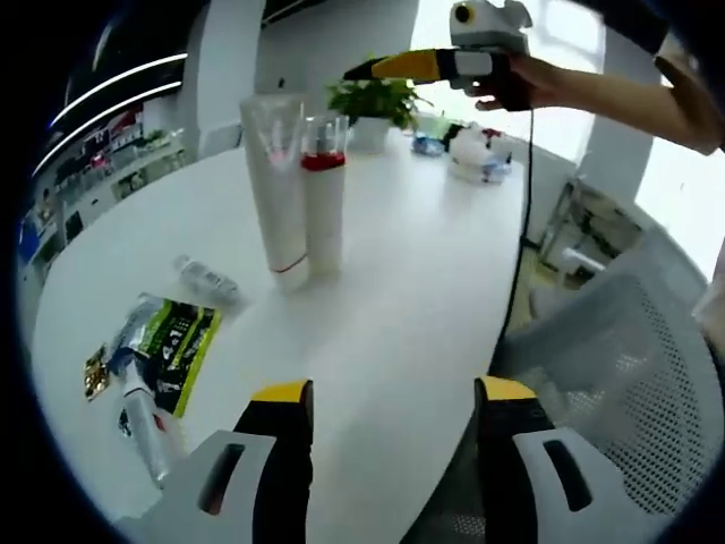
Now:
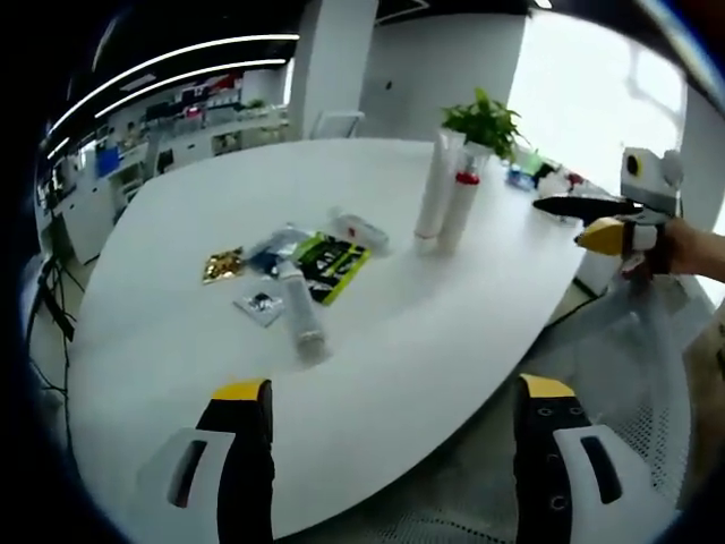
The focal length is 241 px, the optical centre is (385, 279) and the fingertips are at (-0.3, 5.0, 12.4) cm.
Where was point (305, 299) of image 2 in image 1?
[144, 425]
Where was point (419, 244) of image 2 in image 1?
[280, 279]
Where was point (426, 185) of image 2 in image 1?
[254, 194]
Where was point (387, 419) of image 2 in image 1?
out of view
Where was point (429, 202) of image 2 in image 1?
[266, 218]
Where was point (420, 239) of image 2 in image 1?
[277, 274]
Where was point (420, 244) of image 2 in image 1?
[282, 279]
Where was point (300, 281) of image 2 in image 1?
[139, 398]
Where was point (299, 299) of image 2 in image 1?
[139, 427]
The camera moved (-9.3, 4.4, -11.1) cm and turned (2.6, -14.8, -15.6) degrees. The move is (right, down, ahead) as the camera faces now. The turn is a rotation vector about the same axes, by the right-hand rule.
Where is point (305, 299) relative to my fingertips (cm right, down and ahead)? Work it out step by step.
Match in image 1: (144, 425)
Lens distortion: too large to triangulate
Estimated depth ≈ 22.8 cm
Right of the camera ≈ -8.0 cm
Down from the camera ≈ 2.0 cm
Offset = (right, down, depth) - fingertips = (-8.0, 2.0, 22.8) - (-0.3, 5.0, 12.4) = (-7.7, -3.0, 10.4) cm
Is that point where the fingertips would close? no
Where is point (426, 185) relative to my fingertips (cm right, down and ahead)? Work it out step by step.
Match in image 1: (254, 194)
Lens distortion: too large to triangulate
Estimated depth ≈ 29.6 cm
Right of the camera ≈ 5.3 cm
Down from the camera ≈ -12.3 cm
Offset = (right, down, depth) - fingertips = (5.3, -12.3, 29.6) - (-0.3, 5.0, 12.4) = (5.6, -17.3, 17.2) cm
Is that point where the fingertips would close? no
